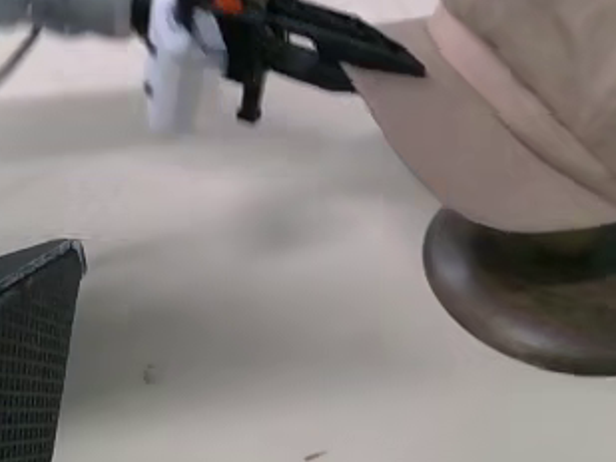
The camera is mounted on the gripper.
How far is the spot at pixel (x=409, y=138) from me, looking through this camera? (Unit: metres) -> approx. 0.392 m
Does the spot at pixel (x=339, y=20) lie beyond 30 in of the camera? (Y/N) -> N
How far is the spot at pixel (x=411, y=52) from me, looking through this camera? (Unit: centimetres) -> approx. 39.1 cm
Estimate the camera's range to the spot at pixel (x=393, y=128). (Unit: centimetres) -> approx. 39.5 cm
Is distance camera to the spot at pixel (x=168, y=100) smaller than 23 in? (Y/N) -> Y
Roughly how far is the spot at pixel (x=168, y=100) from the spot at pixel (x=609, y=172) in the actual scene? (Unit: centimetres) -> approx. 20.1 cm
